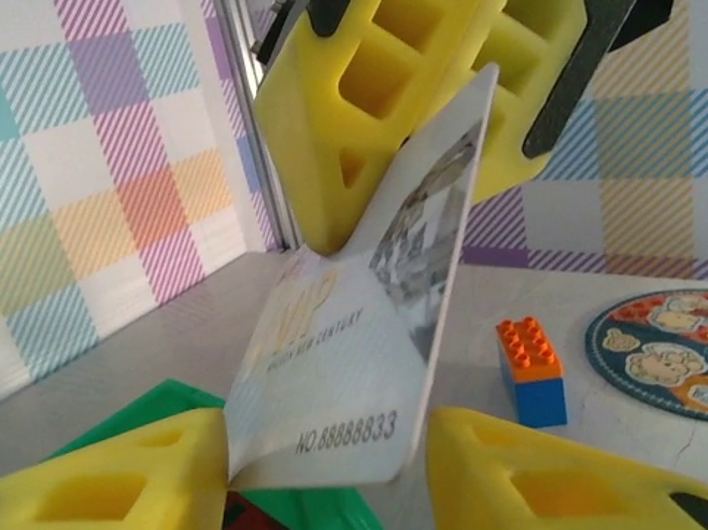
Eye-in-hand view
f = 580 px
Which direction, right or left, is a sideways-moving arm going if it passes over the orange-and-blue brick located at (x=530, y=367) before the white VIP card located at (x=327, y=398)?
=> left
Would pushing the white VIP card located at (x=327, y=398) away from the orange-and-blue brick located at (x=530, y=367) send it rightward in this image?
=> no
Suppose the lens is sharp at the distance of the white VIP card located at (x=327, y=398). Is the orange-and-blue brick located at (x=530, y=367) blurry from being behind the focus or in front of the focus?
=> behind the focus
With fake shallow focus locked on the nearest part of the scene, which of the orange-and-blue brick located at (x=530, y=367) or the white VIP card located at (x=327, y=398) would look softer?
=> the orange-and-blue brick
